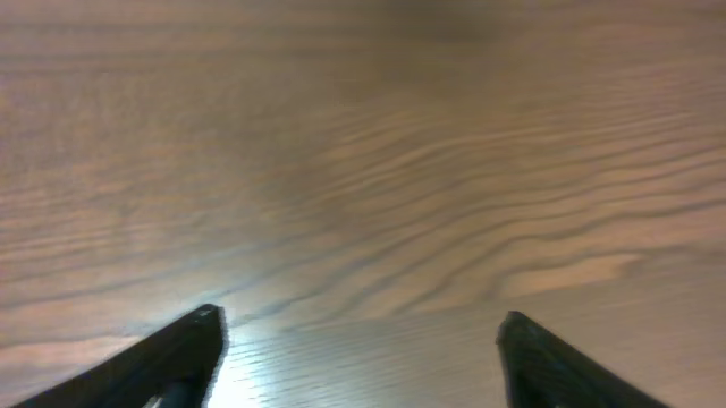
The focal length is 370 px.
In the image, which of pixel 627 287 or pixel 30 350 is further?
pixel 627 287

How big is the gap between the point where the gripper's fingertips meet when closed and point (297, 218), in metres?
0.167

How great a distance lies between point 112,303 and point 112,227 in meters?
0.051

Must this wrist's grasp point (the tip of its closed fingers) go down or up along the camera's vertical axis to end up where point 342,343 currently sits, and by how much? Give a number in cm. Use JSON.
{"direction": "down", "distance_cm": 6.6}

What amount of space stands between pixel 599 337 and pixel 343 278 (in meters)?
0.205

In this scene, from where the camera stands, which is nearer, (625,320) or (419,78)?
(419,78)

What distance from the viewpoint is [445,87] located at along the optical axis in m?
0.260

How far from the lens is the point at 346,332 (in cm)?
26.2

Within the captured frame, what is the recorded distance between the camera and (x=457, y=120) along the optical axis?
0.861 ft

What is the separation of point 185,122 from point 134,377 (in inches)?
8.43

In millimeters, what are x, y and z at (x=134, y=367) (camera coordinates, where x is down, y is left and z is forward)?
(30, 41, 66)

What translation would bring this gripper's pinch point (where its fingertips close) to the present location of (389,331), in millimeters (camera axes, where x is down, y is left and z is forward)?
(58, -22, 170)

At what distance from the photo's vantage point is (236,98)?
0.247 meters

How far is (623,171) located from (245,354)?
1.016ft

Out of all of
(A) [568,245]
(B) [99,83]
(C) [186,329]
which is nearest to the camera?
(C) [186,329]

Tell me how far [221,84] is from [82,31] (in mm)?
93

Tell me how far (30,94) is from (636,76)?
0.423 meters

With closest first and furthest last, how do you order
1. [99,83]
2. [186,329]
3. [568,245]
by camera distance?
[186,329], [99,83], [568,245]

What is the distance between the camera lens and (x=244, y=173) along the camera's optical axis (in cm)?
25.0

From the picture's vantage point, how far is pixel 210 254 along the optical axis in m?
0.250

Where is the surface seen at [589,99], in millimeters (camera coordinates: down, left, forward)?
(-77, -171, 272)

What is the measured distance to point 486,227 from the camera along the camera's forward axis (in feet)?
0.882

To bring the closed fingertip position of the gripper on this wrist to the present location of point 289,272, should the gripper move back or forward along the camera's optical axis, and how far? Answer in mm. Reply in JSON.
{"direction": "forward", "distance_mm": 161}

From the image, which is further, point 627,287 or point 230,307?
point 627,287

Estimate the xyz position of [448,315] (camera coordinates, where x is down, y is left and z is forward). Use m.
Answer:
(0.083, -0.065, 0.269)

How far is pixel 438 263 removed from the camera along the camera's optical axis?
266 mm

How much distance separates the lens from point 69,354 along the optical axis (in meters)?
0.244
